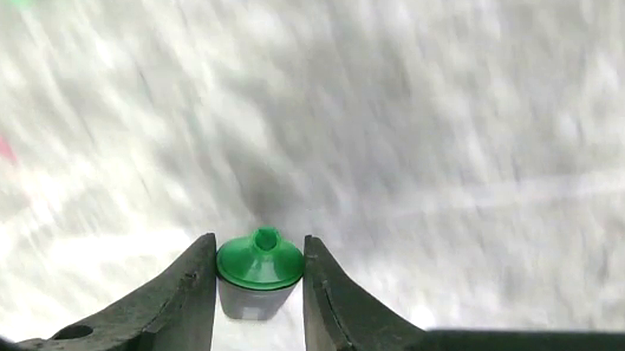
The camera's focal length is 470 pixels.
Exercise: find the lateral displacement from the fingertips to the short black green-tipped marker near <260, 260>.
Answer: right: 0.001m
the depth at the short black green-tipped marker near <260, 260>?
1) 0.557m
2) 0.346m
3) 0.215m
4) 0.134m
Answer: 4
